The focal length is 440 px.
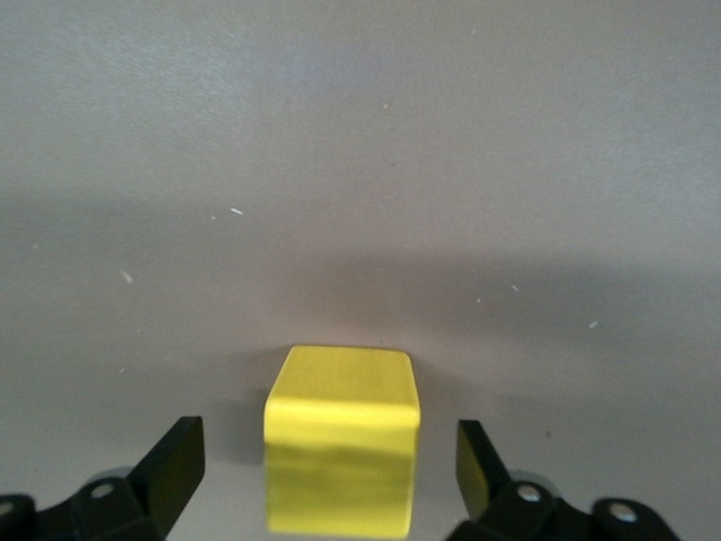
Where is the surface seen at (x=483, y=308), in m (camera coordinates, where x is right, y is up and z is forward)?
(0.050, -0.015, 0.179)

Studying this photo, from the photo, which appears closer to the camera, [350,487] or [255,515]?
[350,487]

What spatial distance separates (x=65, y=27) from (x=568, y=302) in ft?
0.723

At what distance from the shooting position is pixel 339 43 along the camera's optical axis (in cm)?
15.9

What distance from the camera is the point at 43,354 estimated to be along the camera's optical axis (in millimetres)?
188

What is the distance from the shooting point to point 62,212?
17.4cm

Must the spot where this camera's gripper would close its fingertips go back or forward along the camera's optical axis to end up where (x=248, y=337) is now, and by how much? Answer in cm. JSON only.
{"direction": "forward", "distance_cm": 2.0}

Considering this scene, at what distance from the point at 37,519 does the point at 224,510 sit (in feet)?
0.373

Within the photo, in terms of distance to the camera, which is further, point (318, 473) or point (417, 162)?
point (417, 162)

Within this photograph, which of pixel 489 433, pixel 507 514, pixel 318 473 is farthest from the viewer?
pixel 489 433

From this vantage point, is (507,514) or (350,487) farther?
(350,487)

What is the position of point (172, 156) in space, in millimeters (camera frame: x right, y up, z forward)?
(-74, 45, 169)

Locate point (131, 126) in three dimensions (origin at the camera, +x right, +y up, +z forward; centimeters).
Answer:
(-8.9, 5.6, 16.7)

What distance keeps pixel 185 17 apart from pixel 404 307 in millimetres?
137

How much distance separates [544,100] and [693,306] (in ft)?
0.343

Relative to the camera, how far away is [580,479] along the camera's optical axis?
195 millimetres

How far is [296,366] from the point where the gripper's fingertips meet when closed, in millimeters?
28

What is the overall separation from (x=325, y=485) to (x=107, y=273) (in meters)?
0.122

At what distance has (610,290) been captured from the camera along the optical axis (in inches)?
6.96

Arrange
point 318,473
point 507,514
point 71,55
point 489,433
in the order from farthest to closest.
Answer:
point 489,433 → point 71,55 → point 318,473 → point 507,514

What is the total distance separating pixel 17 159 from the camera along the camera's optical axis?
17.0cm

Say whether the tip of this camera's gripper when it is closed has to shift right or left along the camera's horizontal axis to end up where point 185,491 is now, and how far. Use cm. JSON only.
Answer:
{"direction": "left", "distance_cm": 4.5}

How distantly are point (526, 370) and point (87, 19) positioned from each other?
21.9 cm

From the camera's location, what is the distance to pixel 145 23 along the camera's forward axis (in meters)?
0.159

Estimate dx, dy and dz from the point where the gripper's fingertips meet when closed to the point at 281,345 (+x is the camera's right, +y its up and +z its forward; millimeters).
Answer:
(-24, 29, 21)

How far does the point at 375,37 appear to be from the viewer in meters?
0.159

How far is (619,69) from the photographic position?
0.522ft
